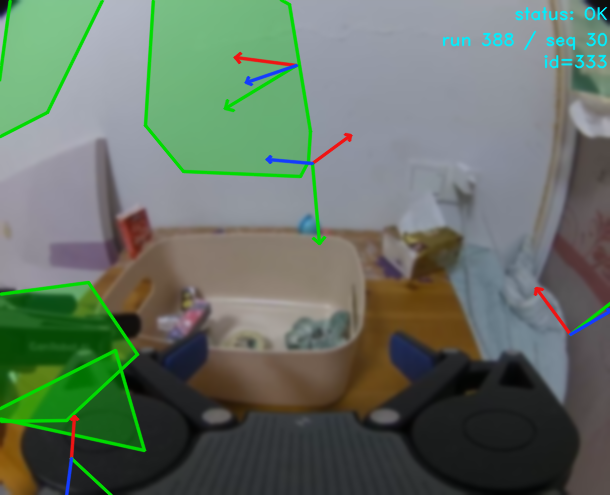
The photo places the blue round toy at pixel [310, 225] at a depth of 564 millimetres.
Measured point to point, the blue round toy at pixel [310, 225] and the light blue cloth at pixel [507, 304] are 459 millimetres apart.
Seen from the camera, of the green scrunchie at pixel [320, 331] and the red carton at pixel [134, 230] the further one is the red carton.
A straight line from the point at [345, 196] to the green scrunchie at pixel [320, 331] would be 372 millimetres long.
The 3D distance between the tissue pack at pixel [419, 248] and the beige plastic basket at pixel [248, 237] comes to 291 millimetres.
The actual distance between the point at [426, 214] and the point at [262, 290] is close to 354 millimetres.
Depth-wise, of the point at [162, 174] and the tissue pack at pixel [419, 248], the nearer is the tissue pack at pixel [419, 248].
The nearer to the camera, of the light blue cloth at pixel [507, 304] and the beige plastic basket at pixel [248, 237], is the beige plastic basket.
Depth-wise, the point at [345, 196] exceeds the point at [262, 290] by 185 millimetres.
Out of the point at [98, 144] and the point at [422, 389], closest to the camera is the point at [422, 389].
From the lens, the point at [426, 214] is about 527 millimetres away.
